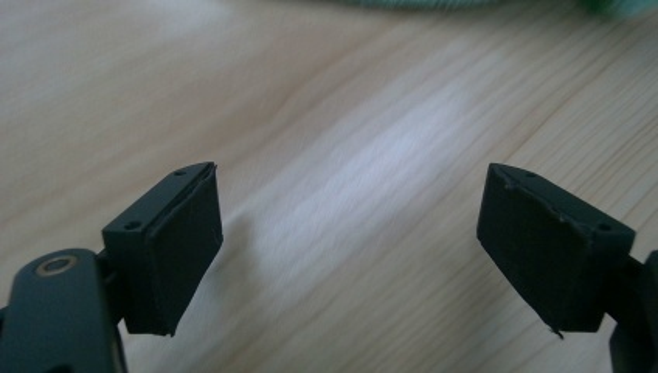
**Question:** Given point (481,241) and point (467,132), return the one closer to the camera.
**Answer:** point (481,241)

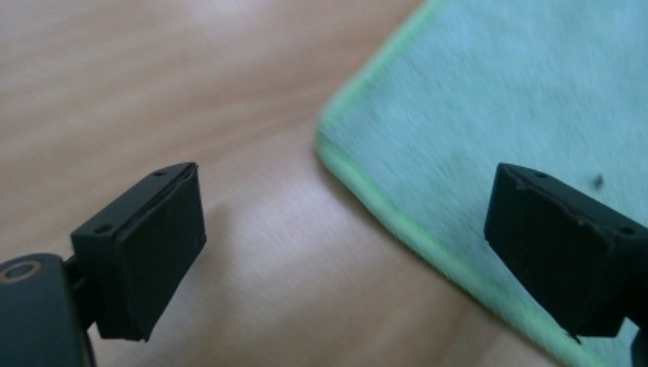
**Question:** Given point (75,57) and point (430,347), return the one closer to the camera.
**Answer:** point (430,347)

